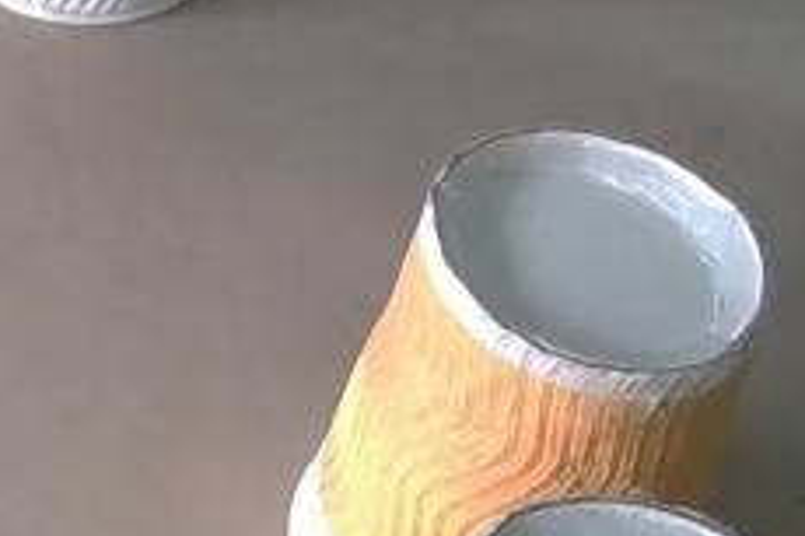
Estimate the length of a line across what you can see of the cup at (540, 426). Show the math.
Real size ≈ 5.9 cm
Endpoints: (364, 347), (703, 500)
Size in the image = √((703 - 364)² + (500 - 347)²) = 372 px
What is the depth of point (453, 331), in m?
0.204
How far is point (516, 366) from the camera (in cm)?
19.8
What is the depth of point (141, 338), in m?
0.296
